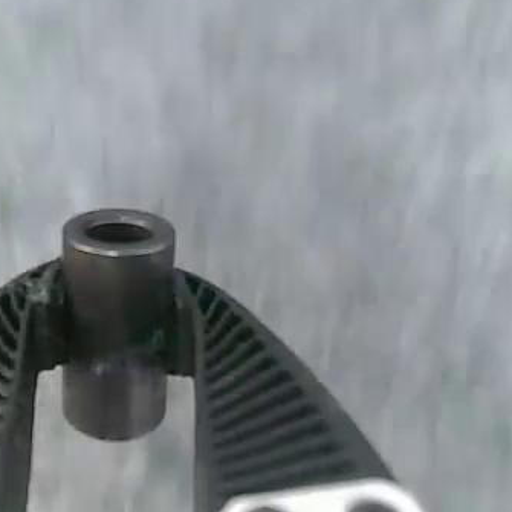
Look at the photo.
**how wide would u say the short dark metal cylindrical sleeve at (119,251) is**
1.6 centimeters.

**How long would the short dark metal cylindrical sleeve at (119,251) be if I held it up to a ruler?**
3.9 centimeters.

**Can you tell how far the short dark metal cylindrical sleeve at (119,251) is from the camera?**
10.9 centimeters.

